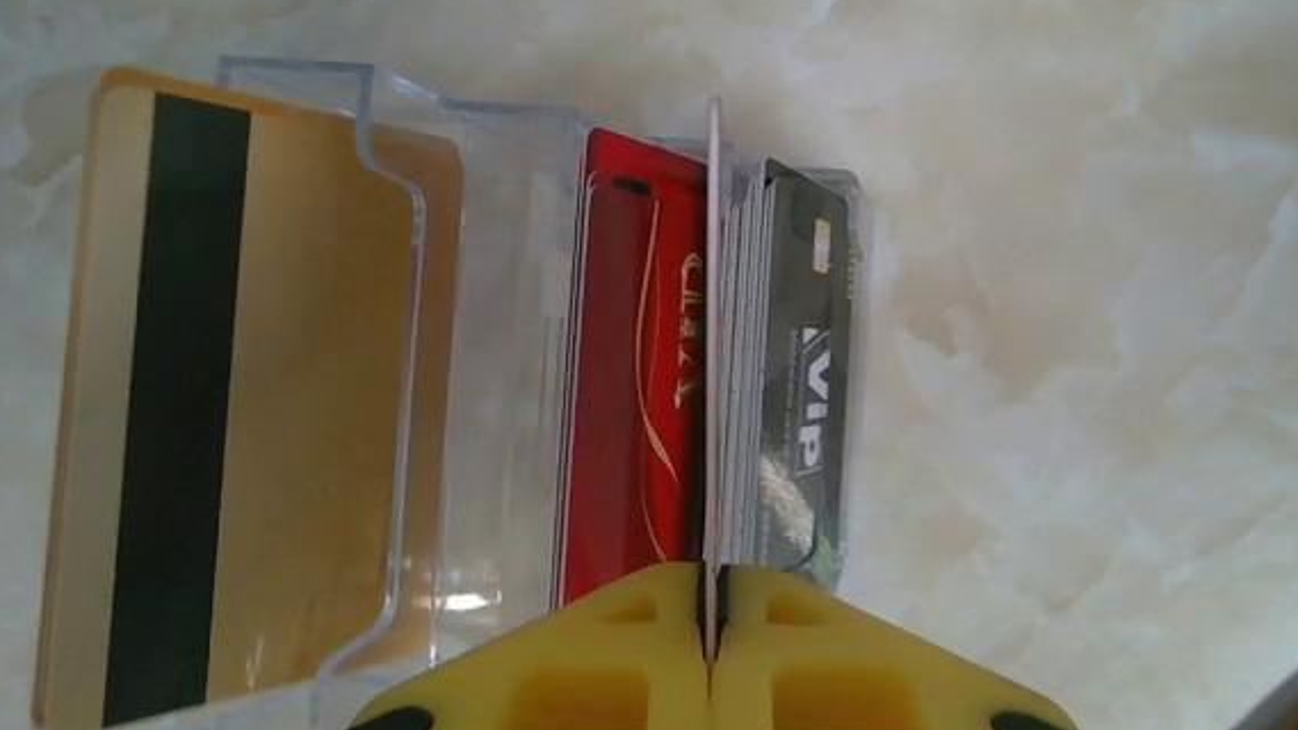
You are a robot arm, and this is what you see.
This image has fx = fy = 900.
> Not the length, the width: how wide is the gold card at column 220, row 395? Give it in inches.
2.1
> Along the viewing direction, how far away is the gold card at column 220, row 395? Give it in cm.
12.7
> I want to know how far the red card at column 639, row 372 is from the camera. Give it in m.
0.160
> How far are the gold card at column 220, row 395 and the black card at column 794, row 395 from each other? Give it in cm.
10.2
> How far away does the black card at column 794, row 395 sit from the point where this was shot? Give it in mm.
179
